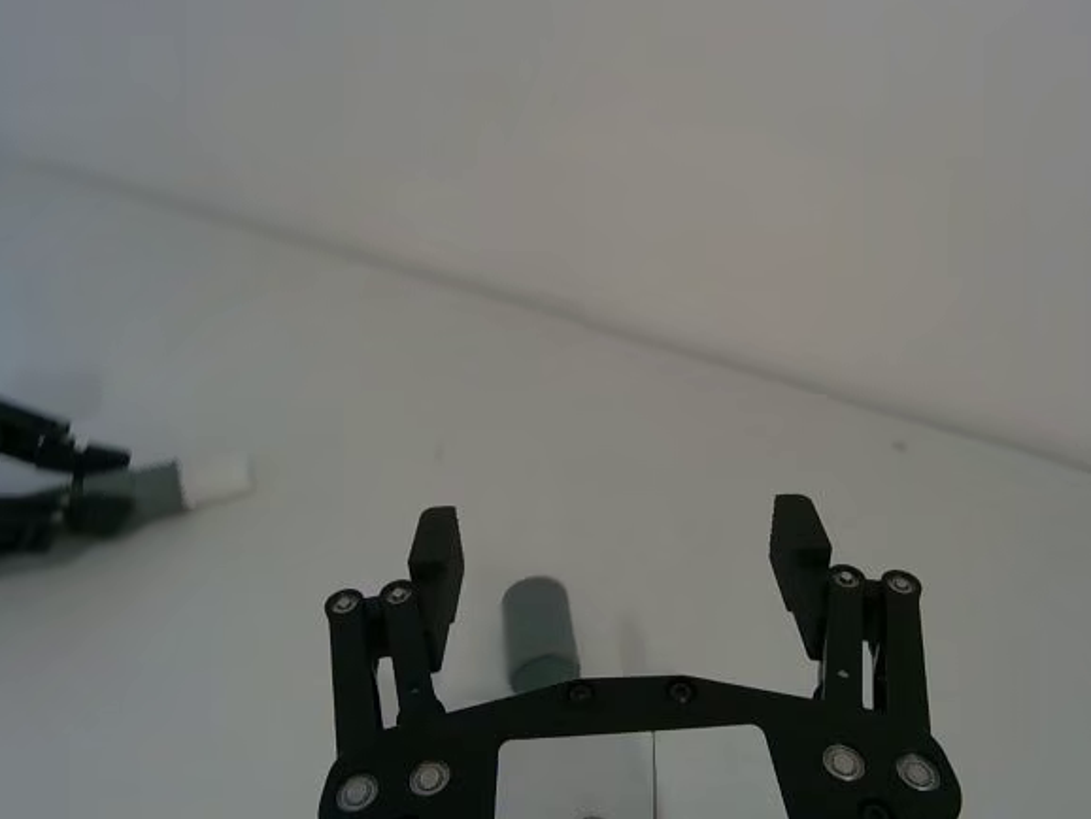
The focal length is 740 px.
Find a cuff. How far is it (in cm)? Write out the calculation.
Location: (535, 627)
Endpoints: (503, 639), (572, 626)
Span in the image = sqrt((572 - 503)**2 + (639 - 626)**2) = 70 px
True span ~ 2.6 cm
Depth = focal length * true span / span in the image = 740 * 2.6 / 70 = 27.5 cm
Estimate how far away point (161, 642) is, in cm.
28.1
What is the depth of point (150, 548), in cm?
31.9
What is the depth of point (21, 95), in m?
0.59
